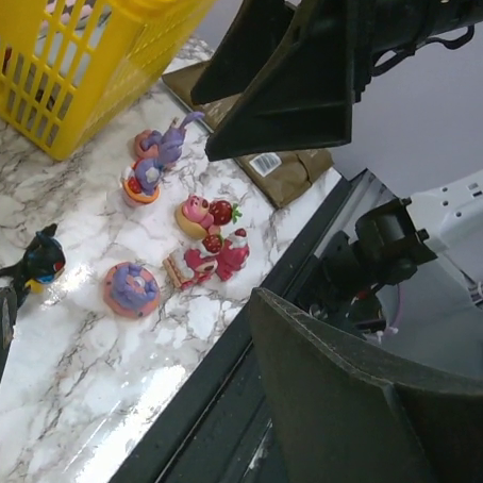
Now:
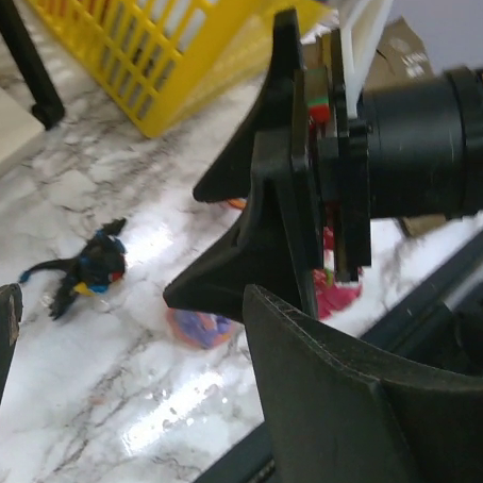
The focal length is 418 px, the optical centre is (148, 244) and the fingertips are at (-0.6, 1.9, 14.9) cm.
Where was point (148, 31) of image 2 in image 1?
[46, 73]
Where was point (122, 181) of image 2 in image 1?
[44, 198]
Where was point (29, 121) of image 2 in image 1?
out of view
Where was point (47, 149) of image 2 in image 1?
out of view
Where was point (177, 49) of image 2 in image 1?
[72, 84]
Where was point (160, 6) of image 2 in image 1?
[53, 54]
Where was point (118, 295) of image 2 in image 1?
[60, 288]
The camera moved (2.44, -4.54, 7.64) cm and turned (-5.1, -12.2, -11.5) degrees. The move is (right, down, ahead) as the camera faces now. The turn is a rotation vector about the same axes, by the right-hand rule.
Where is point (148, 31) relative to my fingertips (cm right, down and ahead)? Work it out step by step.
Same point in image 1: (46, 73)
Lens distortion: small
Corrected for the turn = (46, 73) rotated by (5.1, 12.2, 11.5) degrees = (174, 23)
Shift in x = 174 - 148 = 26 px
Pixels from centre = 174 - 148 = 26 px
Depth = (focal length * move right - pixels from centre * move ahead) / shift = (418 * 2.44 - 26 * 7.64) / 26 = (1019.92 - 198.64) / 26 = 821.28 / 26 = 31.6 cm
Right of the camera ≈ 0.0 cm
Down from the camera ≈ -16.3 cm
From the fingertips = (right, down, depth) - fingertips = (0.0, -16.3, 31.6) - (-0.6, 1.9, 14.9) = (0.6, -18.2, 16.7) cm
If I closed now, would that point be between the fingertips? no
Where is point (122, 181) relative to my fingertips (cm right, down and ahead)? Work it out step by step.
Same point in image 1: (44, 198)
Lens distortion: small
Corrected for the turn = (44, 198) rotated by (5.1, 12.2, 11.5) degrees = (148, 151)
Shift in y = 151 - 181 = -30 px
Pixels from centre = 151 - 244 = -93 px
Depth = (focal length * move down - pixels from centre * move ahead) / shift = (418 * (-4.54) - (-93) * 7.64) / (-30) = (-1897.72 - (-710.52)) / (-30) = -1187.2 / (-30) = 39.6 cm
Right of the camera = (x - centre x) * depth / focal length = (122 - 148) * 39.6 / 418 = -2.5 cm
Down from the camera = (y - centre y) * depth / focal length = (181 - 244) * 39.6 / 418 = -6.0 cm
From the fingertips = (right, down, depth) - fingertips = (-2.5, -6.0, 39.6) - (-0.6, 1.9, 14.9) = (-1.9, -7.9, 24.7) cm
If I closed now, would that point be between the fingertips? no
